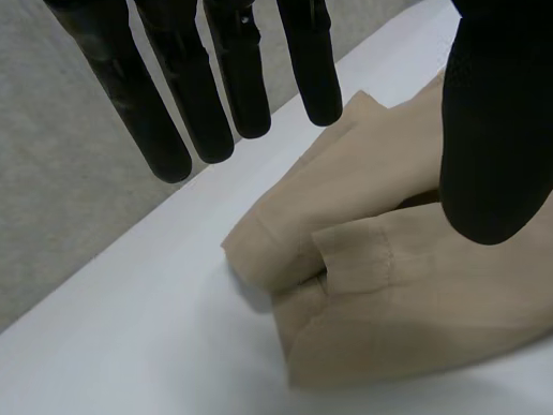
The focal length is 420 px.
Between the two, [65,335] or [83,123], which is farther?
[83,123]

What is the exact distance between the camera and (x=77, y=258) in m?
0.548

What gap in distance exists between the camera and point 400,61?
54.9 centimetres

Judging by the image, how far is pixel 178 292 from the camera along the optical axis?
34.2 centimetres

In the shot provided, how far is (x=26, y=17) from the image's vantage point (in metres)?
0.504

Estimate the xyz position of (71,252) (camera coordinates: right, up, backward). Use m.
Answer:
(-0.258, -0.057, -0.544)

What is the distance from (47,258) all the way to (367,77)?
1.552ft

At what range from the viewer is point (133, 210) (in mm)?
586

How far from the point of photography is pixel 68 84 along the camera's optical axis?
1.747ft

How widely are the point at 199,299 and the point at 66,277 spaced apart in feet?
1.013

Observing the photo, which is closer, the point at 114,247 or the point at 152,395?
the point at 152,395

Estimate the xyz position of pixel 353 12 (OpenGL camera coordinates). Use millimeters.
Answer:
(148, 375, -801)

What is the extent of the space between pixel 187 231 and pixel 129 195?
0.170m

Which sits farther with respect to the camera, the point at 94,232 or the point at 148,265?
the point at 94,232

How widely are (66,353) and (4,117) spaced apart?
0.296 metres

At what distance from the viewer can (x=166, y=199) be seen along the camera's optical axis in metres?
0.606

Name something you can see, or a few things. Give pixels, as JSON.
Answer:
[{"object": "shorts", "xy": [429, 282]}]

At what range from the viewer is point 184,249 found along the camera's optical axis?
0.410 meters
